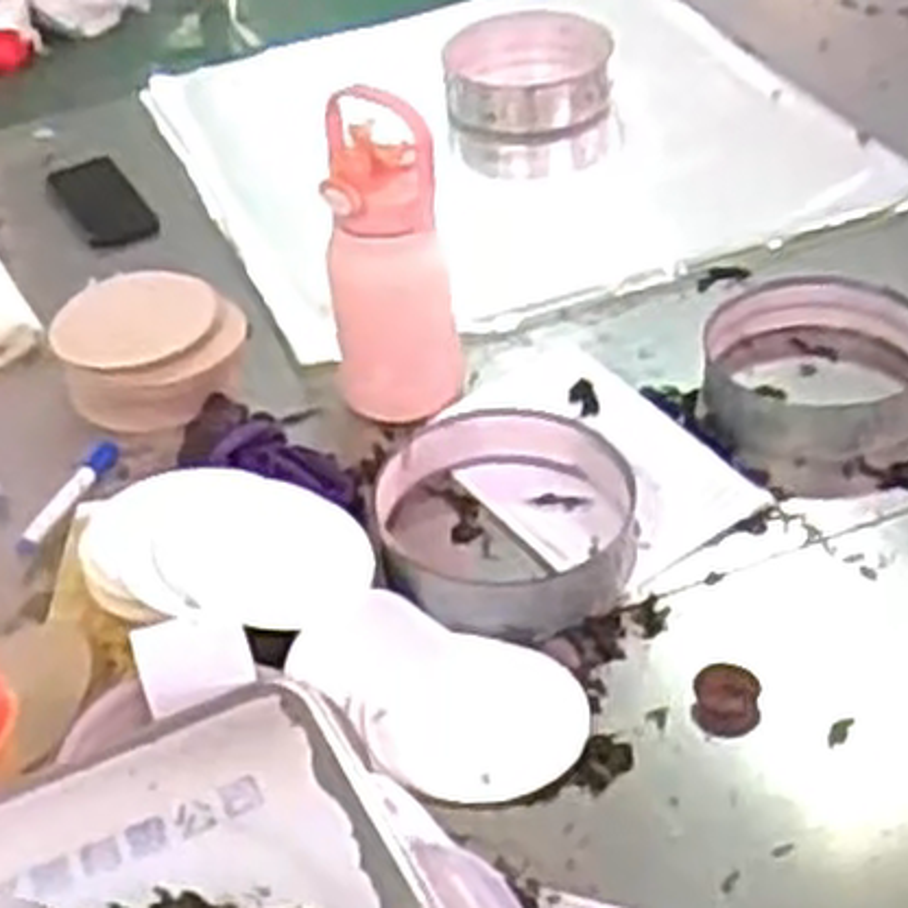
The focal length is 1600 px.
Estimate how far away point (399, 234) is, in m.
1.194
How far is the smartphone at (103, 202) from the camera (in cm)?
162.5
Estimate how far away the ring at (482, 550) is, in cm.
114.9
